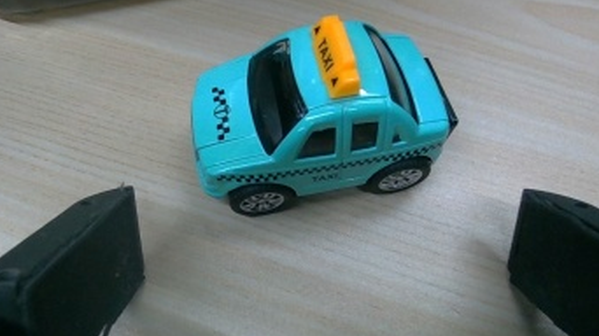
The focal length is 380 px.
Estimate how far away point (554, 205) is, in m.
0.072
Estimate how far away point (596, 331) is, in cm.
6.5
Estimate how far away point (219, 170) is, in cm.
8.7
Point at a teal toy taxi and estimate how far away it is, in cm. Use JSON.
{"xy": [324, 116], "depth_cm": 8.1}
